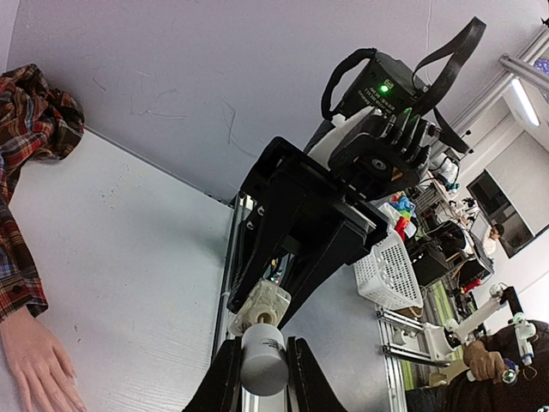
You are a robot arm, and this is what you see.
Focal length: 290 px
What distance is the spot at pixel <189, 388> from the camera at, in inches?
About 15.8 in.
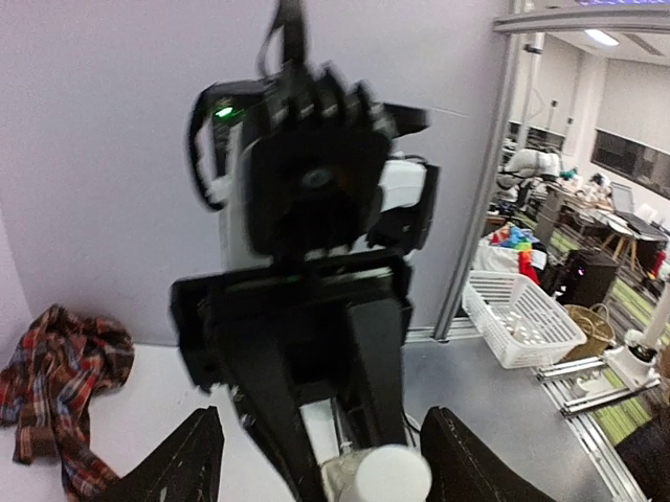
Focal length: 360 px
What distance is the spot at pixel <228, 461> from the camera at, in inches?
About 20.0 in.
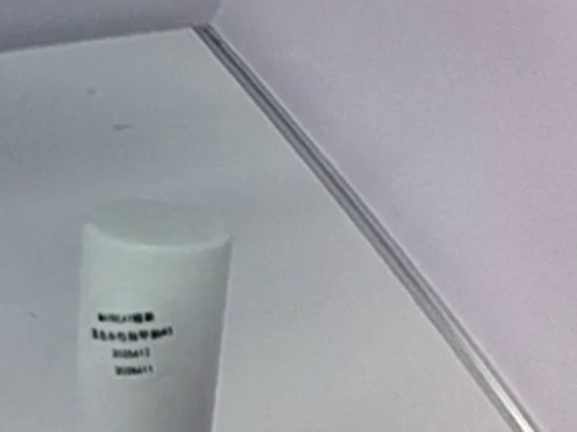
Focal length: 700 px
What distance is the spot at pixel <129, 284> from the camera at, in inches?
About 2.8 in.
